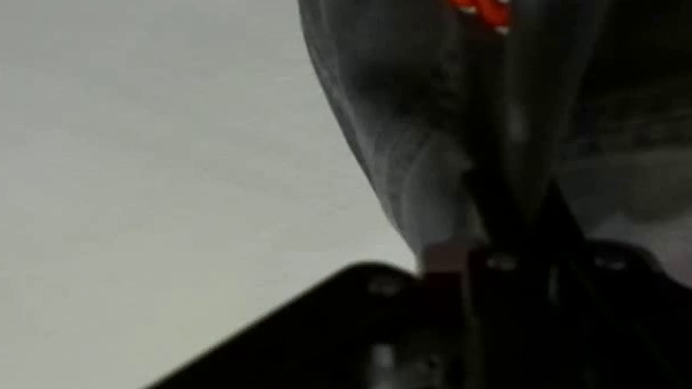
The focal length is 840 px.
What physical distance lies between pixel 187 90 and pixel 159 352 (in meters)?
0.226

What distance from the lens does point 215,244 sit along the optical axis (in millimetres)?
697

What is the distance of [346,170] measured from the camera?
0.693 meters

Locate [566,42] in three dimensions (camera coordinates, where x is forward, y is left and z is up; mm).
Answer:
(149, -39, 27)

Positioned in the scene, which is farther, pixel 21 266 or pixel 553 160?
pixel 21 266

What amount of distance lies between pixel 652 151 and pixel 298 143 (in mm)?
564

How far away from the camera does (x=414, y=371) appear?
0.407 ft

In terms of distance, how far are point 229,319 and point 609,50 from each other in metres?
0.556

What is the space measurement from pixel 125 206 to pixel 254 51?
174mm

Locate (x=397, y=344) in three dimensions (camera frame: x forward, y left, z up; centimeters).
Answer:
(11.8, -0.7, -2.1)

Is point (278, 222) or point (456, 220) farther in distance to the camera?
point (278, 222)

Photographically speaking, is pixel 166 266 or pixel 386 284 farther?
pixel 166 266

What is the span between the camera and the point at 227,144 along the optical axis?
0.721 m

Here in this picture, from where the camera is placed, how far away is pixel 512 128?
152 mm

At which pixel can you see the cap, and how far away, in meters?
(655, 1), 0.151 meters

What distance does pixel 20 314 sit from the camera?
710 mm

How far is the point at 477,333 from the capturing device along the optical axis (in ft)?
0.341

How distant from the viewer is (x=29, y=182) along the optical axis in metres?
0.747
